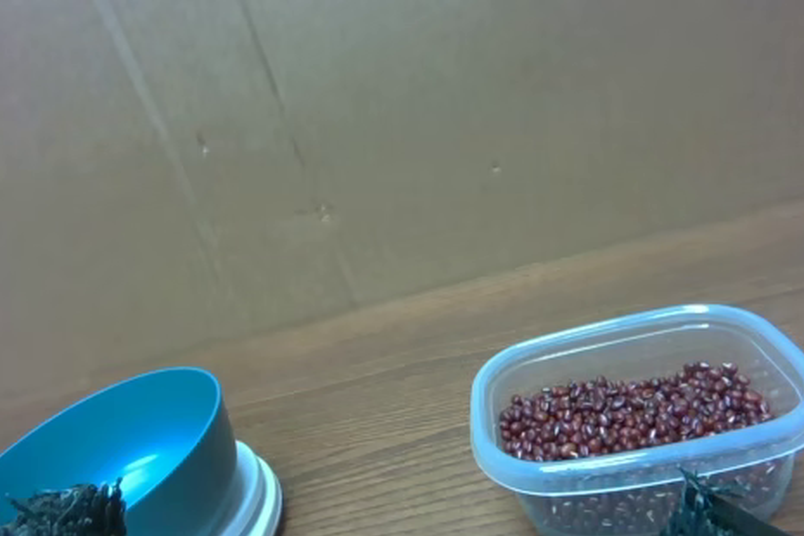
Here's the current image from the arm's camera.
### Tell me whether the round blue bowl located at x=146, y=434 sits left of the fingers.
Yes

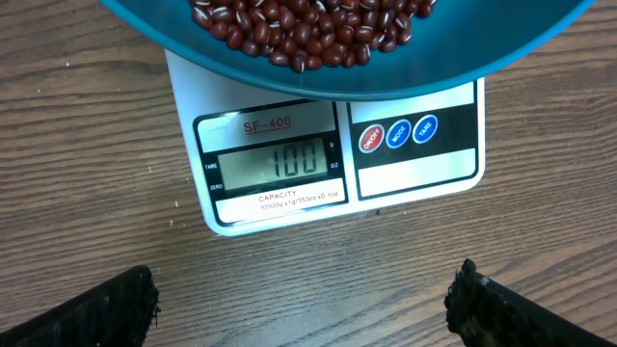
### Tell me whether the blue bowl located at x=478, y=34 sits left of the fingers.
No

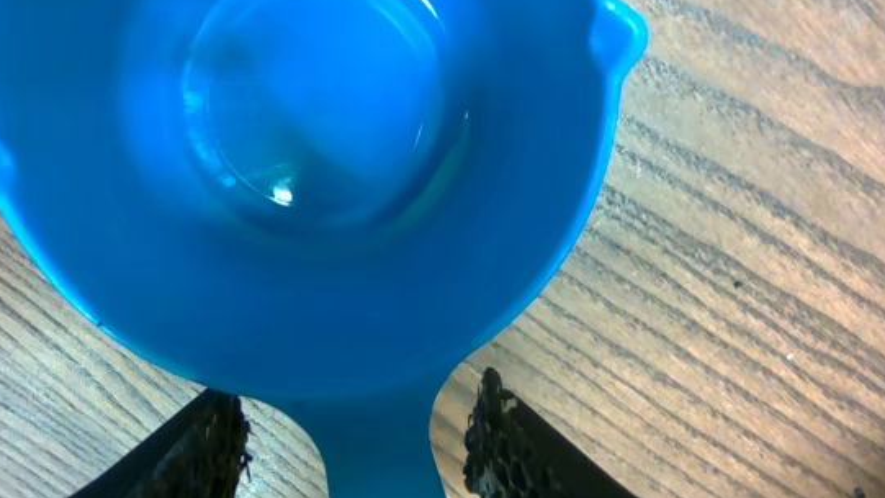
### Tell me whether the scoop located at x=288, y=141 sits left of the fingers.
Yes

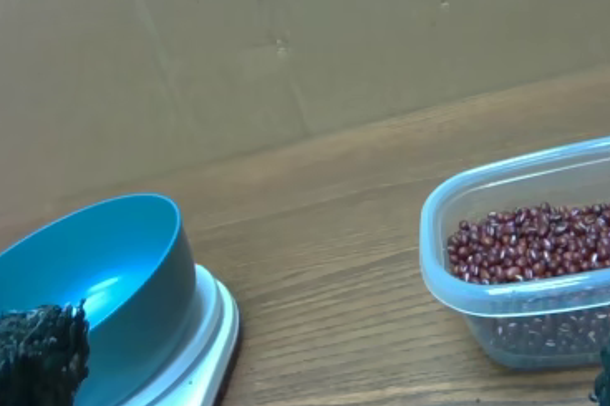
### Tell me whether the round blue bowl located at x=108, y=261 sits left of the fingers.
Yes

